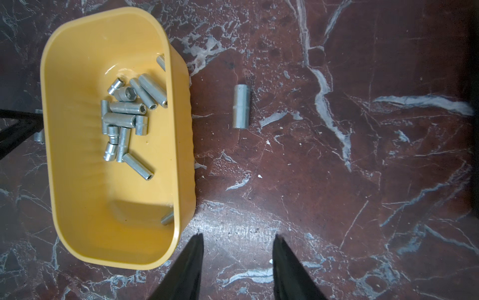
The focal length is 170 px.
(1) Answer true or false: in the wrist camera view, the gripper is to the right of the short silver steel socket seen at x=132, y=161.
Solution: true
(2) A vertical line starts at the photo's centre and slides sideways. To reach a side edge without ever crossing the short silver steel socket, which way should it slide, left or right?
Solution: right
